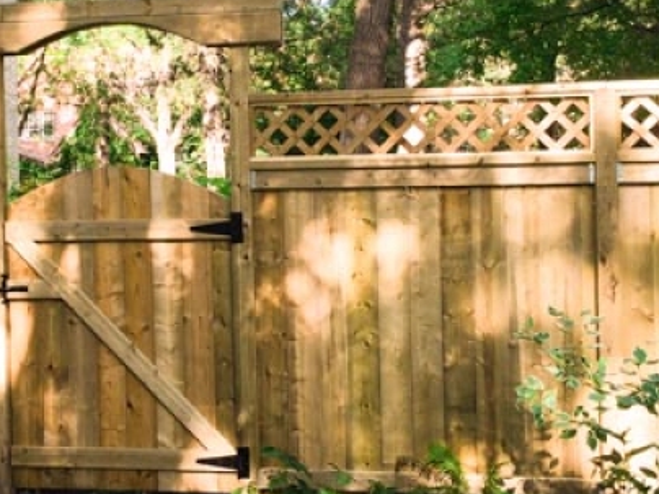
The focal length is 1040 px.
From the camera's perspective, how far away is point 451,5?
78.2 feet

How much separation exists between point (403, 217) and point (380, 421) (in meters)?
1.04

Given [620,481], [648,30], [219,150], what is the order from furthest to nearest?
1. [219,150]
2. [648,30]
3. [620,481]

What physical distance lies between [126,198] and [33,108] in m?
22.6

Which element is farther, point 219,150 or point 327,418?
point 219,150

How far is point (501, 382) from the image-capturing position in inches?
212

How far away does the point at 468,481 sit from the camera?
5406 mm

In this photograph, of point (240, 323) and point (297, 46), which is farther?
point (297, 46)

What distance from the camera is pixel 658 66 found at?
570 inches

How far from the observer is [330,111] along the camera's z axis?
5.39 m

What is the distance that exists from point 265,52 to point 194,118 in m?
3.05

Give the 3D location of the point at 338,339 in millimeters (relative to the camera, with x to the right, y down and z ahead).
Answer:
(40, 472, 5403)

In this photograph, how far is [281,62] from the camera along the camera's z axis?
88.2 feet

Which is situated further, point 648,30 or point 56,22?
point 648,30

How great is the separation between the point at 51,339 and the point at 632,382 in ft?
9.62

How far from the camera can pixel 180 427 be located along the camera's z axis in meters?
5.48

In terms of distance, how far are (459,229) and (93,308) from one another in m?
1.94

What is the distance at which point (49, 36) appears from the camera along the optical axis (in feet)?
17.2

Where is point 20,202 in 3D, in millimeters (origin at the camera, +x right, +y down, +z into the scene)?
(-1639, -231, 5392)

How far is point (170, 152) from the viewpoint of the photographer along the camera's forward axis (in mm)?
28114

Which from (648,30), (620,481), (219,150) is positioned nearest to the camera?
(620,481)

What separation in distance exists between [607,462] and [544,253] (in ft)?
3.41

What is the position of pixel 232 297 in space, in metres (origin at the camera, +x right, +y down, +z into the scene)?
(-0.50, 0.26, 5.39)
